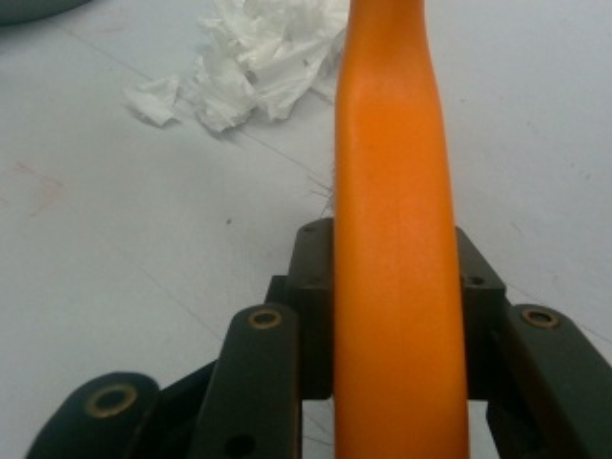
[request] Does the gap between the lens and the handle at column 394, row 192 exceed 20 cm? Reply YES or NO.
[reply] NO
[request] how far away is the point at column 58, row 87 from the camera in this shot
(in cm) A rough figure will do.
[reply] Depth: 30 cm.
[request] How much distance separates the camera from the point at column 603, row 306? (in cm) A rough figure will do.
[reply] About 16 cm.
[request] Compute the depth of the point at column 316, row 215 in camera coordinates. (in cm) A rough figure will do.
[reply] The depth is 21 cm.
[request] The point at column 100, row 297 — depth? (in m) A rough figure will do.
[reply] Estimated at 0.21 m.
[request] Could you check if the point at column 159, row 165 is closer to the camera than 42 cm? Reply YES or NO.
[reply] YES
